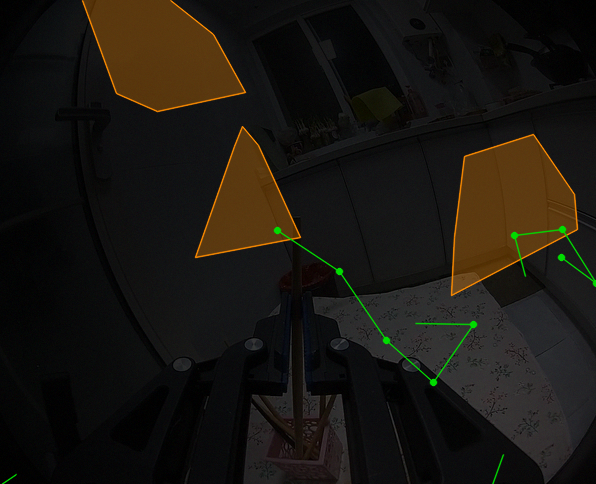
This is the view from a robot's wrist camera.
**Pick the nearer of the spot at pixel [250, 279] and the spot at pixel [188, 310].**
The spot at pixel [188, 310].

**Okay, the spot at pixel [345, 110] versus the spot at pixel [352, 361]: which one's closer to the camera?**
The spot at pixel [352, 361].

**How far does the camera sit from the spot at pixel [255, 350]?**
About 0.073 m.

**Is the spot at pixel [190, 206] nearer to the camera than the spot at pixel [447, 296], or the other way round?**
The spot at pixel [447, 296].

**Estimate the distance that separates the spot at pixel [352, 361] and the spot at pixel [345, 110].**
About 1.762 m.

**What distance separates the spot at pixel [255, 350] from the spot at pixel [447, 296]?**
About 0.557 m.

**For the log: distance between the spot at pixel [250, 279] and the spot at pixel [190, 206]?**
About 0.359 m.

